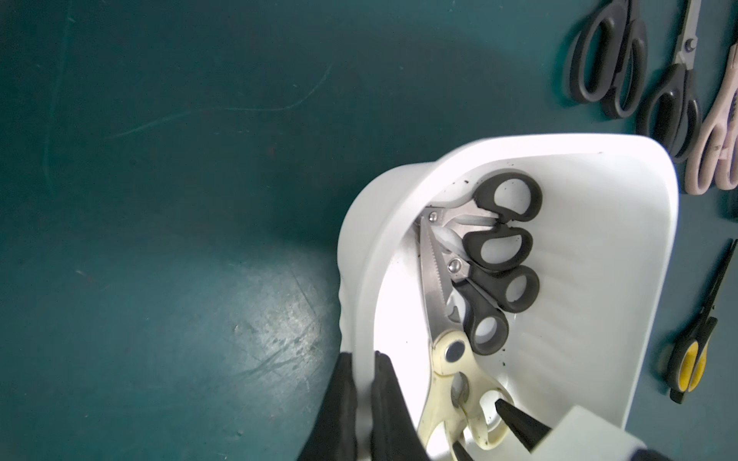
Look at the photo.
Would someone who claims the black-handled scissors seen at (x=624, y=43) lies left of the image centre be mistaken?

yes

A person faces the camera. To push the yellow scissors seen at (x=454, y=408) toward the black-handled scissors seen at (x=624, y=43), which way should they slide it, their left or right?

left

